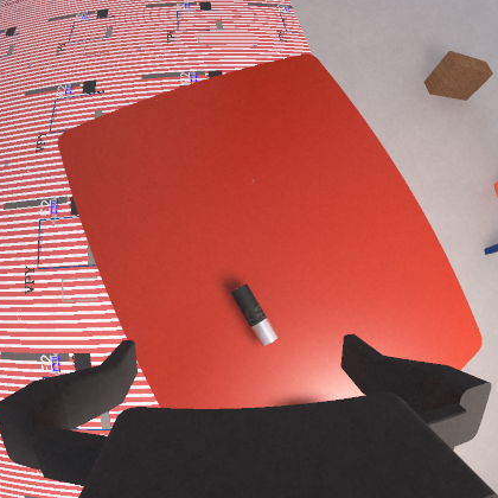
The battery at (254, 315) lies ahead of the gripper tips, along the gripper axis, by 20.9 cm.
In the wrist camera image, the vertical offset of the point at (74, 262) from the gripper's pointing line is 0.5 cm up.
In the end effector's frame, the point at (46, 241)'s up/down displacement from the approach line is 3.0 cm up.
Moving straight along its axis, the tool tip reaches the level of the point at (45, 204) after 25.7 cm.
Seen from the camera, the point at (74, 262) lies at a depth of 36.8 cm.
